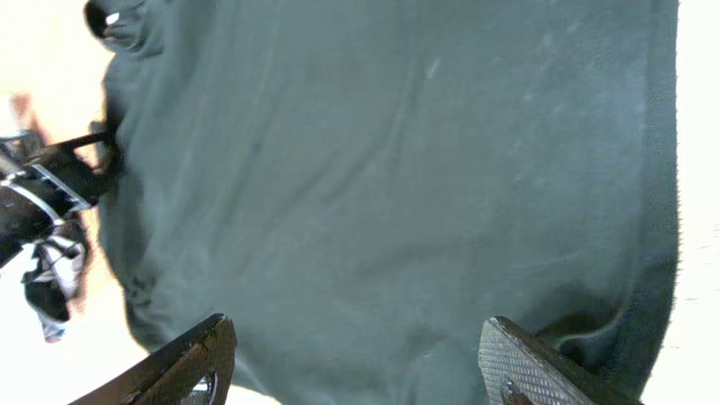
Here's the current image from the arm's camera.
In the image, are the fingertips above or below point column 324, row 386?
The fingertips appear above point column 324, row 386 in the image.
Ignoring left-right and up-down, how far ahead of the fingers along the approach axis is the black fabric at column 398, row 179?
151 mm in the pointing direction.
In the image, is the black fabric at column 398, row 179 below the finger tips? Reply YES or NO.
NO.
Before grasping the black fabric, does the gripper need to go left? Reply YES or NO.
NO
